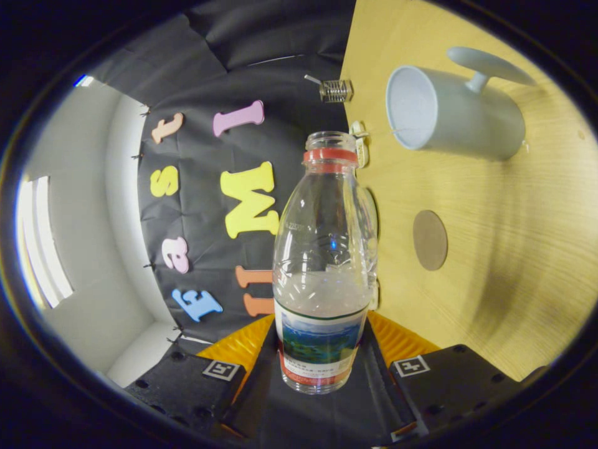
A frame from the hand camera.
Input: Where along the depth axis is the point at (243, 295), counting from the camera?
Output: Roughly 969 mm
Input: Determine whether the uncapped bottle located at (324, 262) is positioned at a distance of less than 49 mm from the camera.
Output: No
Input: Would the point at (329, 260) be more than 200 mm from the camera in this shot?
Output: No
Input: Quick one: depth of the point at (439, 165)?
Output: Roughly 218 mm
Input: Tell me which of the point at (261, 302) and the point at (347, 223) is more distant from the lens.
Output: The point at (261, 302)
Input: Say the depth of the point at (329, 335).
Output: Roughly 90 mm
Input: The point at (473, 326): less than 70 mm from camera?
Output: No
